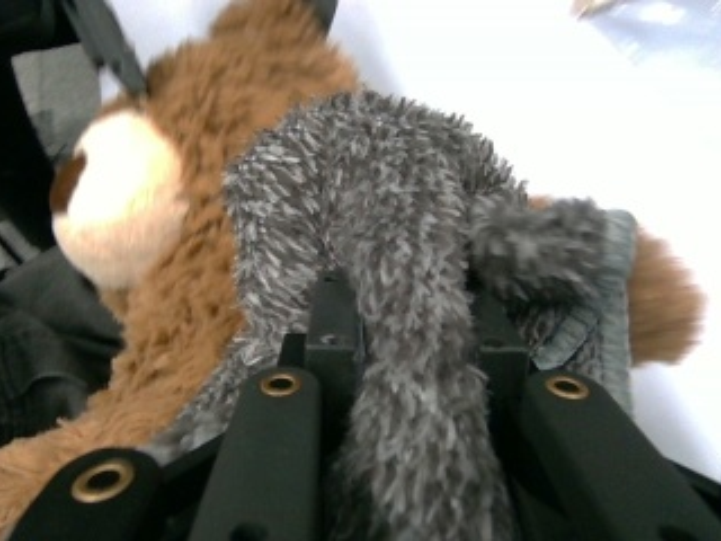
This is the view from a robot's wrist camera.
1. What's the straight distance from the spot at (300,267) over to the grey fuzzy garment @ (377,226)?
About 22 millimeters.
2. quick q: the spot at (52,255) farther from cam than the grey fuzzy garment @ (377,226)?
yes
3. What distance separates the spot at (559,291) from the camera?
Roughly 94 millimeters from the viewpoint.
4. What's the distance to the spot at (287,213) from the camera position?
That's 114 millimeters.
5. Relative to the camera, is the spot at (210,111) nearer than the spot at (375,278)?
no
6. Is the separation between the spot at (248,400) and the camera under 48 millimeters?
no
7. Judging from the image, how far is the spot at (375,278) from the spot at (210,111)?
About 124 millimeters apart.
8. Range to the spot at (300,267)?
It's about 106 millimeters away.
